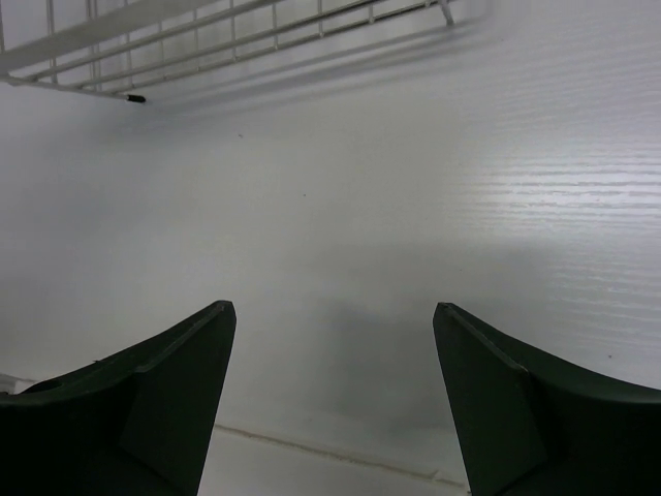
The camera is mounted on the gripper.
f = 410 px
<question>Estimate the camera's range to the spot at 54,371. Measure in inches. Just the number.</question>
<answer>14.4</answer>
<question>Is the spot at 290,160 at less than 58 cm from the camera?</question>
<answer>Yes</answer>
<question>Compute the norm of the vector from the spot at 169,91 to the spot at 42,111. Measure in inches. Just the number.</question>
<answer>6.0</answer>
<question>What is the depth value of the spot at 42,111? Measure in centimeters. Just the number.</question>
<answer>36.0</answer>
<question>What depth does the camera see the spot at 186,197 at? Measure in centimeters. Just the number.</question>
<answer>29.6</answer>
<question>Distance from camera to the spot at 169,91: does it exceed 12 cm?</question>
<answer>Yes</answer>
